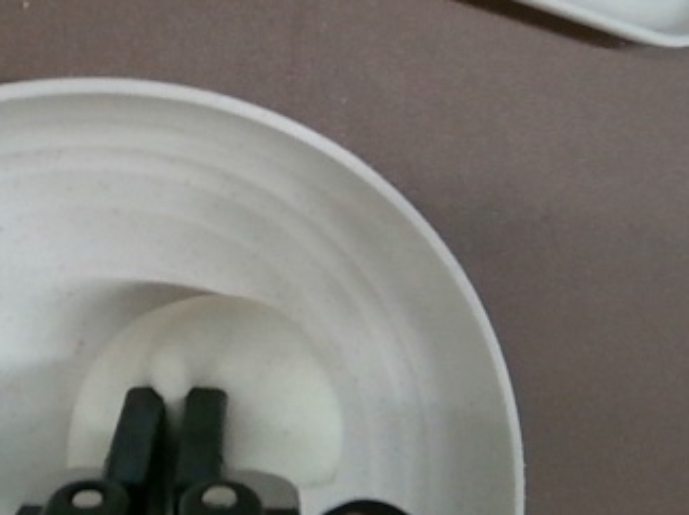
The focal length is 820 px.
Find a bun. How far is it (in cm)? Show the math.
Location: (230, 374)
Edges: (85, 376), (338, 396)
Apparent size = √((338 − 85)² + (396 − 376)²) = 254 px
True size ≈ 5.3 cm
Depth = focal length × true size ÷ apparent size = 820 × 5.3 ÷ 254 = 17.1 cm
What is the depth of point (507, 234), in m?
0.211
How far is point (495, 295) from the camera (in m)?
0.210
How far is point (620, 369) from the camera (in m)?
0.224
